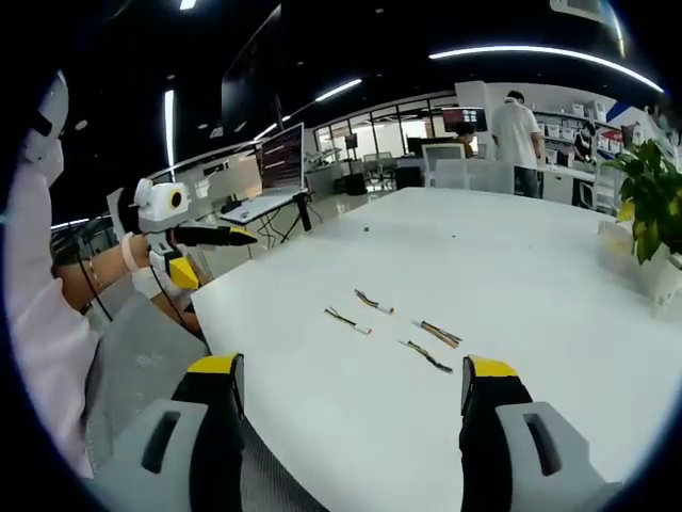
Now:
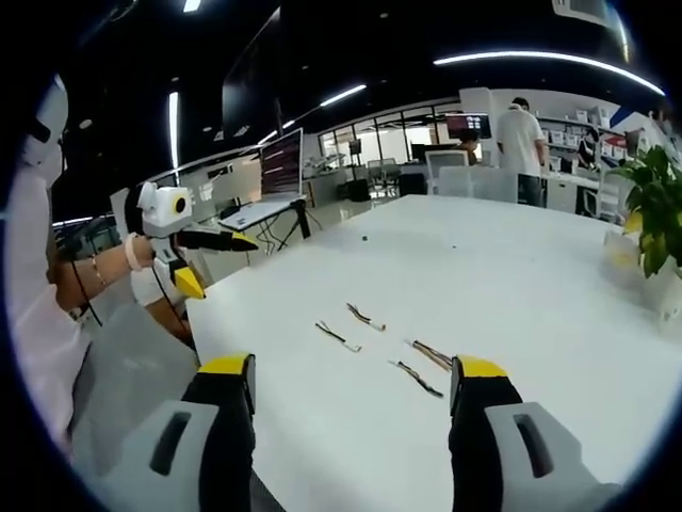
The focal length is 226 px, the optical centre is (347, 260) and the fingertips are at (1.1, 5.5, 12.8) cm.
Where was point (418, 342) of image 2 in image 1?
[426, 323]
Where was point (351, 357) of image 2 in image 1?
[361, 339]
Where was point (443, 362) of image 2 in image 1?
[451, 340]
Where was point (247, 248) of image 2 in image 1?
[247, 241]
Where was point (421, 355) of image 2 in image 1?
[429, 335]
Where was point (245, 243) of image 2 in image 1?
[245, 237]
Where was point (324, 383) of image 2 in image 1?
[337, 364]
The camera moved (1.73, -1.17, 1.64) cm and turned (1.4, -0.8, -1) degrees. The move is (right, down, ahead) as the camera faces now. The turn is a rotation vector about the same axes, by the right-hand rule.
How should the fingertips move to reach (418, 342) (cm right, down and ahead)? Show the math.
In image 1: (426, 323)
Lens distortion: too large to triangulate
Estimated depth ≈ 28.5 cm
Right of the camera ≈ 9.6 cm
Down from the camera ≈ 11.2 cm
From the fingertips = (right, down, depth) - fingertips = (9.6, 11.2, 28.5) - (1.1, 5.5, 12.8) = (8.5, 5.7, 15.7) cm
Would the fingertips close on that exact spot? no
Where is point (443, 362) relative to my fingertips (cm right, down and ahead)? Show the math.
In image 1: (451, 340)
Lens distortion: too large to triangulate
Estimated depth ≈ 24.8 cm
Right of the camera ≈ 12.2 cm
Down from the camera ≈ 12.9 cm
From the fingertips = (right, down, depth) - fingertips = (12.2, 12.9, 24.8) - (1.1, 5.5, 12.8) = (11.1, 7.4, 12.0) cm
Would the fingertips close on that exact spot? no
